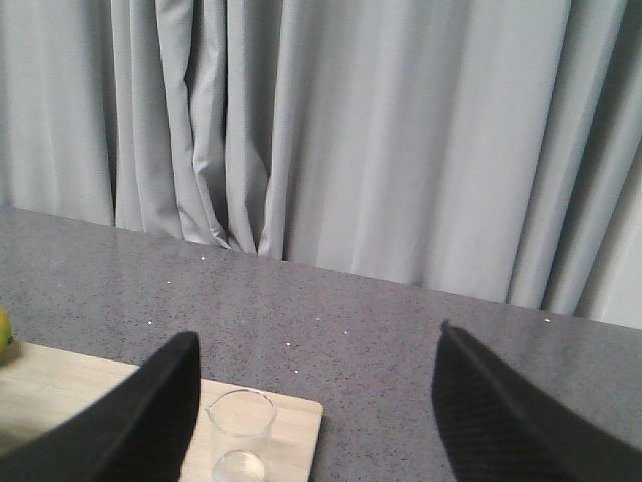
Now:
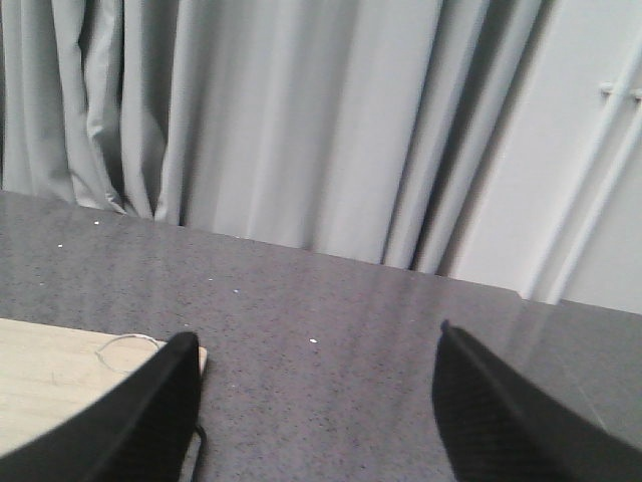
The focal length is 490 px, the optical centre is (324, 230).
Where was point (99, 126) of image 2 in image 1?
[204, 161]
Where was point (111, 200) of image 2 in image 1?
[216, 235]
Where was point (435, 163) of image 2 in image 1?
[571, 184]
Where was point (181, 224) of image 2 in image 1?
[284, 259]
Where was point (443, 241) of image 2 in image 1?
[582, 275]
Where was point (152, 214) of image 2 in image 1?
[256, 249]
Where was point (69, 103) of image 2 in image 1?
[177, 140]
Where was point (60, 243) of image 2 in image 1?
[168, 279]
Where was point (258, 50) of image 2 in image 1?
[364, 73]
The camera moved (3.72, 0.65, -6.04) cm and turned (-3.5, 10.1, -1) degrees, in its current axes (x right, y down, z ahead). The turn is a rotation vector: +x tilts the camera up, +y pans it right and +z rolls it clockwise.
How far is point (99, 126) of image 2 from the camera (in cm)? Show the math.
Match in image 1: (204, 161)
Lens distortion: small
Without the rotation = (204, 161) rotated by (3.5, -10.1, 1) degrees = (107, 122)
Shift in x = 107 − 99 = 8 px, too small to triangulate
Depth by eye ≈ 72.1 cm
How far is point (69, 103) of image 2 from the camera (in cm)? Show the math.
Match in image 1: (177, 140)
Lens distortion: small
Without the rotation = (177, 140) rotated by (3.5, -10.1, 1) degrees = (76, 97)
Shift in x = 76 − 69 = 7 px, too small to triangulate
Depth by eye ≈ 71.7 cm
